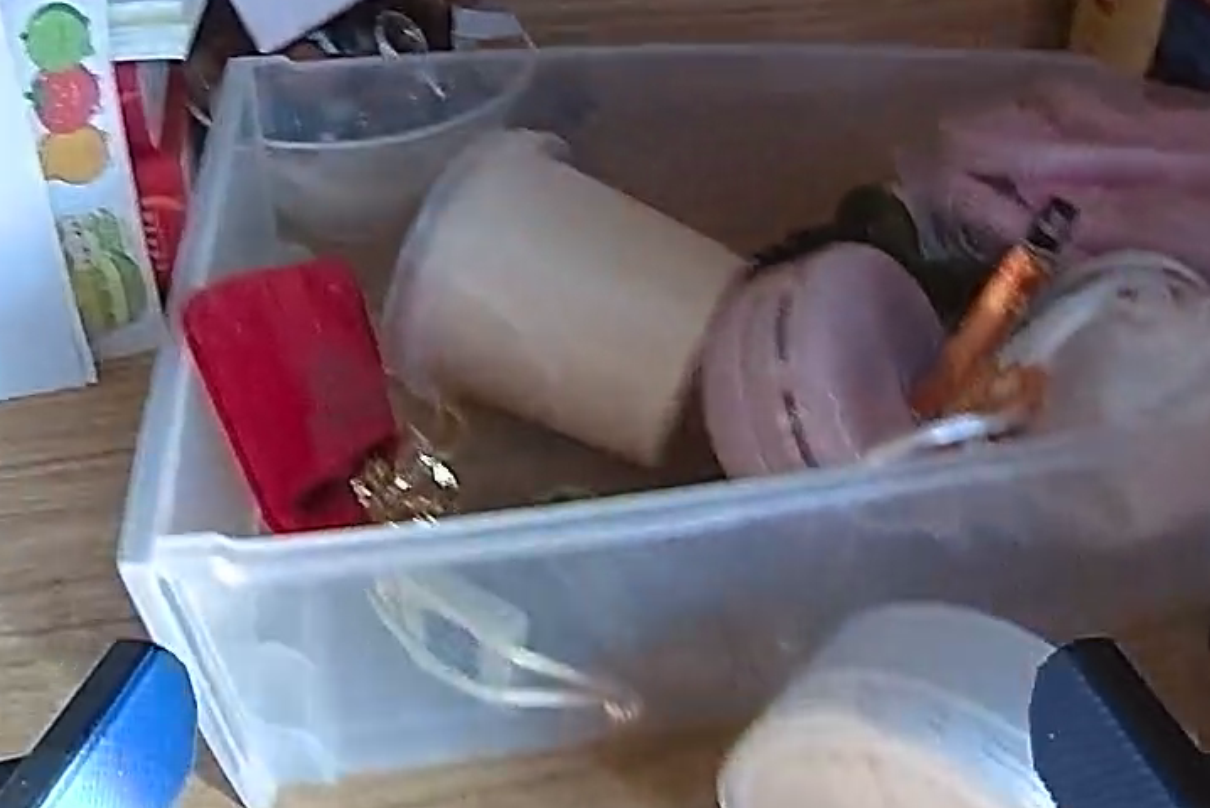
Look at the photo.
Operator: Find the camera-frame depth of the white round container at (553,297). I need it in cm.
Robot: 21.4
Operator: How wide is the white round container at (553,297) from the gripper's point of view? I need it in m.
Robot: 0.065
